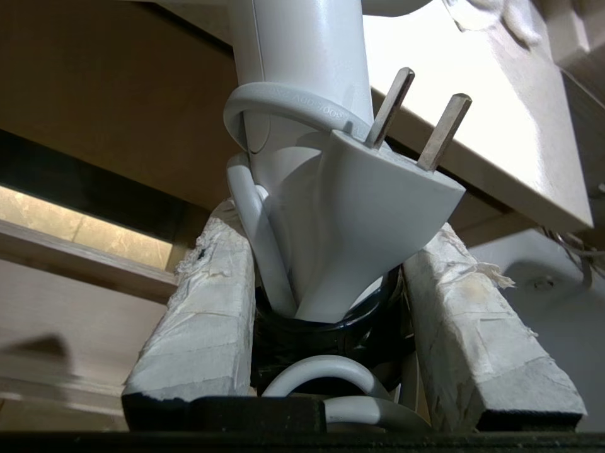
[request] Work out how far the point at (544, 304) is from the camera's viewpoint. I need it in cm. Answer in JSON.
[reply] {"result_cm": 89.9}
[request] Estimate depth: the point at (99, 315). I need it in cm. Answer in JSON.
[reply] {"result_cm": 67.7}
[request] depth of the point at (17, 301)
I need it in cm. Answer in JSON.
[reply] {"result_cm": 61.8}
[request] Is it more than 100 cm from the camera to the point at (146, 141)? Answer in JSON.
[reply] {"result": false}
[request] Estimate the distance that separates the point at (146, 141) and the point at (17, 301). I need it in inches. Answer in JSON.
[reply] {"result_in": 14.1}
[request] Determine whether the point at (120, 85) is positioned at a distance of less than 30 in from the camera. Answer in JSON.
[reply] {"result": true}
